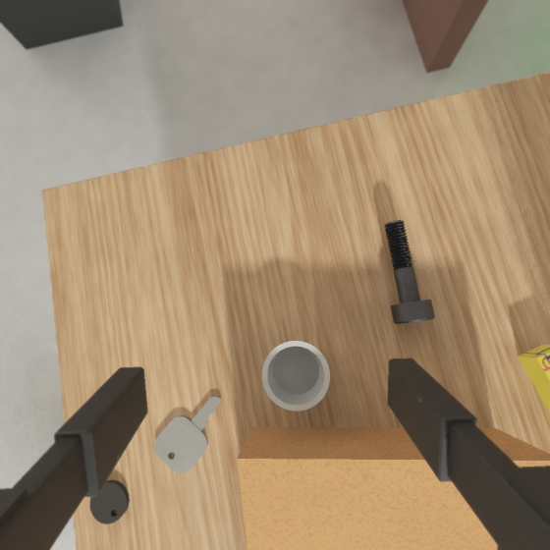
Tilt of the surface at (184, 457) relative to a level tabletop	0°
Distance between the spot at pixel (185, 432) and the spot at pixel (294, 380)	7.2 cm
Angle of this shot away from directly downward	10°
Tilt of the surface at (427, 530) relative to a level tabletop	31°
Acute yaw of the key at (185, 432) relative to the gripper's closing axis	48°
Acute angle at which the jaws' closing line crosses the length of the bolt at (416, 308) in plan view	84°
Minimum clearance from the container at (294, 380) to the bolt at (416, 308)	4.6 cm
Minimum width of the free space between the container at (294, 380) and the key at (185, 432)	3.2 cm
